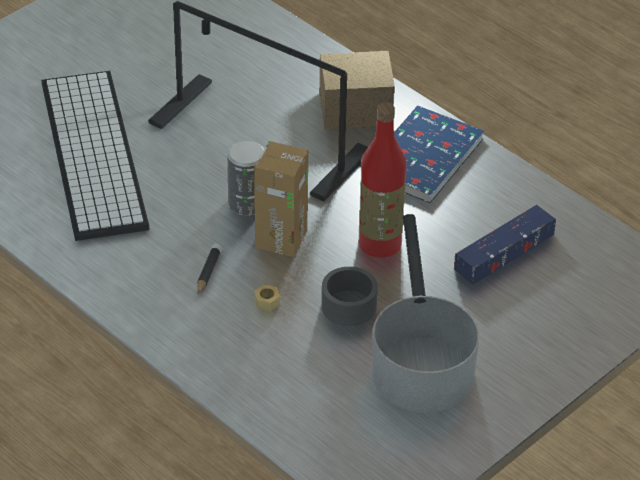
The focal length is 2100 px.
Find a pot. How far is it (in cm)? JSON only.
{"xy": [423, 344], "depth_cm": 343.8}
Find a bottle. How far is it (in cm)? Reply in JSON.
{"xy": [382, 189], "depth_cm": 348.2}
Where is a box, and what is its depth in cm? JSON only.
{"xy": [360, 87], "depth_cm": 377.2}
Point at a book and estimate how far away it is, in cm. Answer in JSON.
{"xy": [433, 150], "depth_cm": 376.3}
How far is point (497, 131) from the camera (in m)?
5.264
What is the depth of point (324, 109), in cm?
380.4
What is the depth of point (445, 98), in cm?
535.4
